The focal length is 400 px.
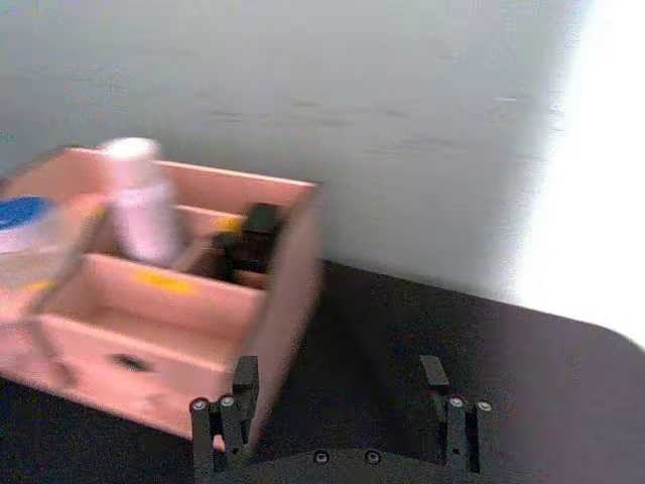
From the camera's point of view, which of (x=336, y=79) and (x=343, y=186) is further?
(x=343, y=186)

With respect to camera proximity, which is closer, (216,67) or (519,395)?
(519,395)

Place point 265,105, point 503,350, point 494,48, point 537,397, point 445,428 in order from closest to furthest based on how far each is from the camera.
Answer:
point 445,428 < point 494,48 < point 537,397 < point 503,350 < point 265,105

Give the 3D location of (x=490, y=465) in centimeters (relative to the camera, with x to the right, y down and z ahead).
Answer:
(4.9, 6.4, 11.3)

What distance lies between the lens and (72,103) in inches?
19.36

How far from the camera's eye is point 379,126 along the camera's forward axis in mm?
380

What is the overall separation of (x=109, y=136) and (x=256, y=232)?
0.340 m

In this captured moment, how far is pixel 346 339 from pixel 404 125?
21.0 cm

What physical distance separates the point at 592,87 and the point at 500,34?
0.083 metres

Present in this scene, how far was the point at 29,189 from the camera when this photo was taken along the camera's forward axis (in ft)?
1.243

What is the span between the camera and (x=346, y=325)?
1.294 feet

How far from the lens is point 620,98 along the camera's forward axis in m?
0.306

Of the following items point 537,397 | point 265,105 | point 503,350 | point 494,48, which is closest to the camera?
point 494,48

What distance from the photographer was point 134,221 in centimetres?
30.1

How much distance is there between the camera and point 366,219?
0.446 meters

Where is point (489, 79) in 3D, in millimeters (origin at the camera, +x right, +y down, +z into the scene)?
(140, -135, 327)

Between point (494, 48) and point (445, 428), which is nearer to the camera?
point (445, 428)

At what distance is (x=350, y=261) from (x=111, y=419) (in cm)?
29.3

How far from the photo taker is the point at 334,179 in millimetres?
430

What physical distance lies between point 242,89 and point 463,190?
24.4cm

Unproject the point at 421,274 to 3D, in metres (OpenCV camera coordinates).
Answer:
(0.119, 0.038, 0.464)

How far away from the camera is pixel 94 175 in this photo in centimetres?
42.5

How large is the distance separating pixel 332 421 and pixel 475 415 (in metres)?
0.211
